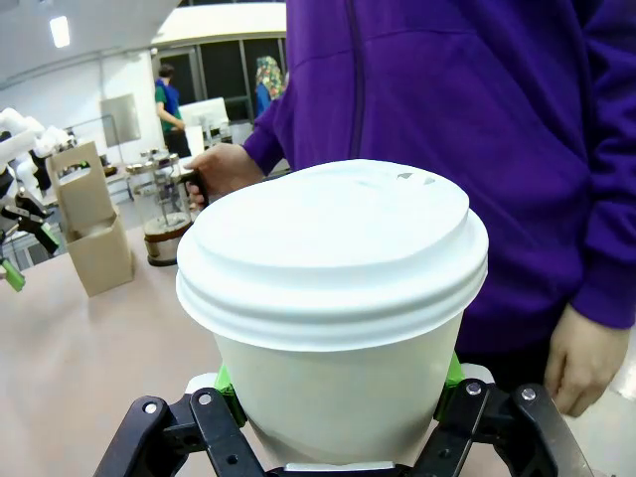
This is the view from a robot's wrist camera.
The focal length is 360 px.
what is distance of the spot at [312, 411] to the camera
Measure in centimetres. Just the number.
8.4
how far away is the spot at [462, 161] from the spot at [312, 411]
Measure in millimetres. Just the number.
208
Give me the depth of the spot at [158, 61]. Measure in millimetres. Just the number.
5362
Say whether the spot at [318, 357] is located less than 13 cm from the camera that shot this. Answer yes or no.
Yes.
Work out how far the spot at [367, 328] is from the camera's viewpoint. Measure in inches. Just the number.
2.7
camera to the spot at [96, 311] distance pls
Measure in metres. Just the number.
0.438
